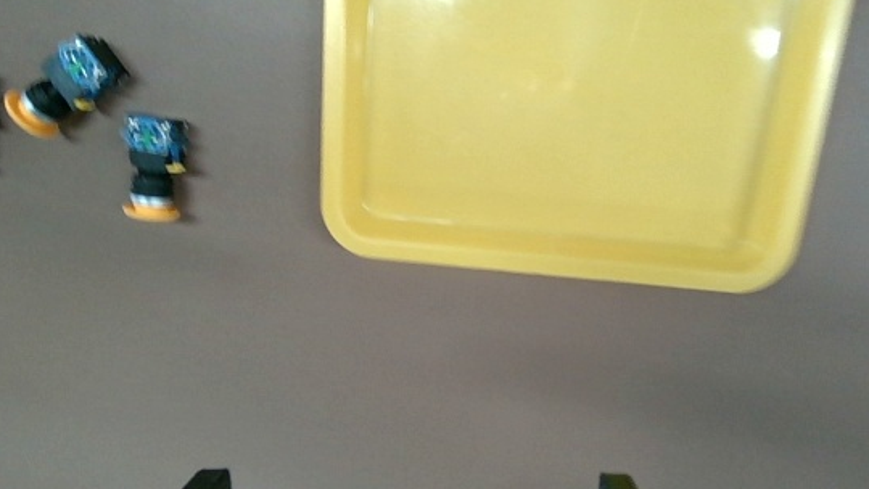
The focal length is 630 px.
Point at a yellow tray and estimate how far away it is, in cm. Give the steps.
Location: (586, 267)
Edge pixels: (321, 73), (835, 83)
Span in pixels = √((835 - 321)² + (83 - 73)²) = 514 px
True span ≈ 34.0 cm
Depth = focal length × true span / span in pixels = 630 × 34.0 / 514 = 41.7 cm
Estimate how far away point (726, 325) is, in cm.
47.3
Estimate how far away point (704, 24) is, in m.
0.419
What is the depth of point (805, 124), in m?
0.413
